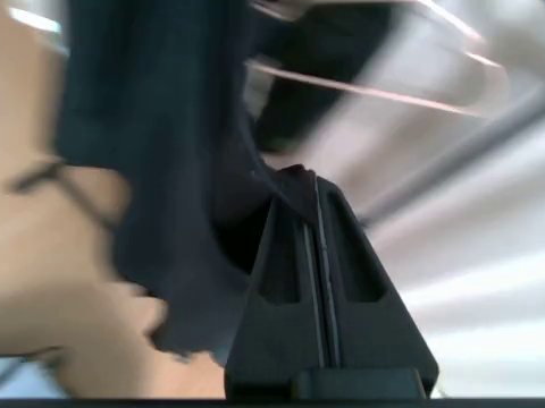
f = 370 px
Work out how far the point at x=3, y=185 is from the camera's viewpoint. ~46.5 inches
What's the range from the camera to the point at x=27, y=187? ~47.7 inches
Which is closer to where the photo was taken from, the point at x=52, y=271 or the point at x=10, y=50? The point at x=52, y=271
Let me know the depth of the point at x=201, y=380. ~46.6 inches
